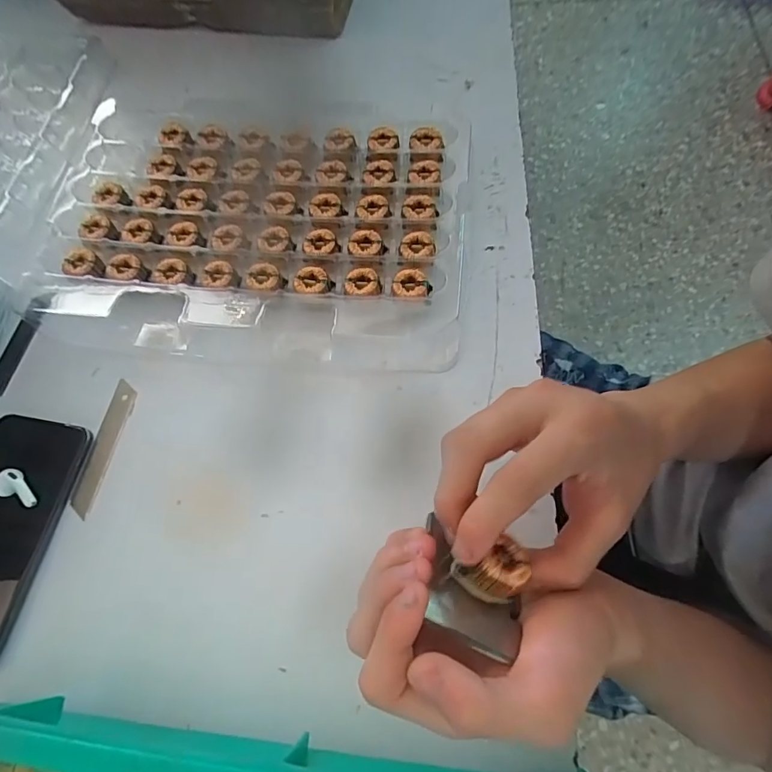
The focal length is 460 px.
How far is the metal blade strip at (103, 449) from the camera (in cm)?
33.7
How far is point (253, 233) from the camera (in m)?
0.364
